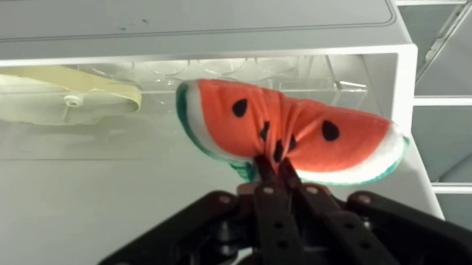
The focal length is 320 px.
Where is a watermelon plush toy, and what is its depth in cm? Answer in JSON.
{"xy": [322, 141], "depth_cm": 15.7}
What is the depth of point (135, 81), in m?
0.310
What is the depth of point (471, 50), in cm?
85.5
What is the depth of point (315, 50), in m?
0.190
